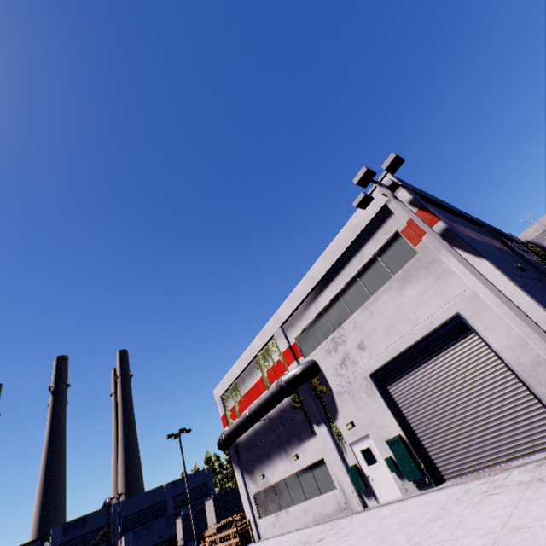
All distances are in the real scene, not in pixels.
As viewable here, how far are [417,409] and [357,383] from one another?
2.82 meters

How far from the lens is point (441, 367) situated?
10.8 m

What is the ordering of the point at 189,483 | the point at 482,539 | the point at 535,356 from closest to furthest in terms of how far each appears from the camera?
the point at 482,539 → the point at 535,356 → the point at 189,483

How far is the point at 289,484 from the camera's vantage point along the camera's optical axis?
17.1 meters

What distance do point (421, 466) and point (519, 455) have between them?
11.4 ft

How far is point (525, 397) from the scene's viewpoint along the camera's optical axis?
8.83 metres

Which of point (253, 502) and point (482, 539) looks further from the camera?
point (253, 502)

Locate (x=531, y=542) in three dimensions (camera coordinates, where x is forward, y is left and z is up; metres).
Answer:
(4.51, -4.26, -4.45)

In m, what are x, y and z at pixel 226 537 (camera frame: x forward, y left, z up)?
(21.03, 3.58, -20.34)

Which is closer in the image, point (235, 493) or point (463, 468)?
point (463, 468)

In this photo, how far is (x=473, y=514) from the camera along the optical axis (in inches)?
256

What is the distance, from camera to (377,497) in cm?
1240

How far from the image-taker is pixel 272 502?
60.2ft

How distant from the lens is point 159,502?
4791 centimetres

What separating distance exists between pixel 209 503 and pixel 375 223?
113ft

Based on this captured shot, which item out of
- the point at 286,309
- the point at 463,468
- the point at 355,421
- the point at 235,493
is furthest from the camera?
the point at 235,493

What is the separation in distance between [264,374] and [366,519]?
10.1 meters

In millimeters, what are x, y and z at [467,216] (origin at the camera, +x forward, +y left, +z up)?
(17062, -12184, 3546)

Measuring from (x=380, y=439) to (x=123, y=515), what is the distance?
5435 cm

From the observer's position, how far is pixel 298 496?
16.5 m

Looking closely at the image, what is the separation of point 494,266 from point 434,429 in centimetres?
676

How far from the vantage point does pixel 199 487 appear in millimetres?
52156

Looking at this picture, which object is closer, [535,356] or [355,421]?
[535,356]
